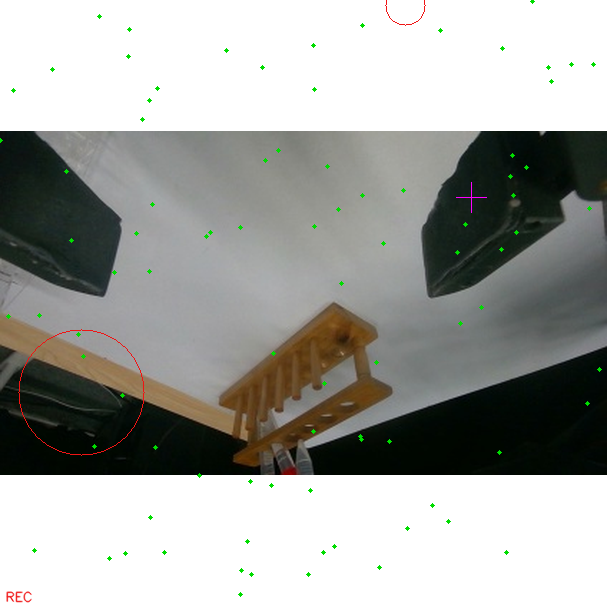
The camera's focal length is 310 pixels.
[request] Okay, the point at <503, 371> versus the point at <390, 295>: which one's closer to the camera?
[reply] point at <390, 295>
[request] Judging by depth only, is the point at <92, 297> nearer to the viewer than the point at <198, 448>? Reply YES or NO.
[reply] YES
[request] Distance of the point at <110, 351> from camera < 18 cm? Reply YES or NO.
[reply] NO
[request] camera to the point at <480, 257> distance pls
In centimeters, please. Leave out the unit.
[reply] 6.6
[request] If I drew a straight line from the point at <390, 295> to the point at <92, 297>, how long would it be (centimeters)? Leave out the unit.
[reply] 29.7
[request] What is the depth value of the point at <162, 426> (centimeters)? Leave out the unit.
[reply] 143.6
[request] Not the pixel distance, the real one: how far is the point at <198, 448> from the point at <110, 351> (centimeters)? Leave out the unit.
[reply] 125.4
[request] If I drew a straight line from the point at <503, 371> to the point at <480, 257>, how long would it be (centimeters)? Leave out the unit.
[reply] 45.0
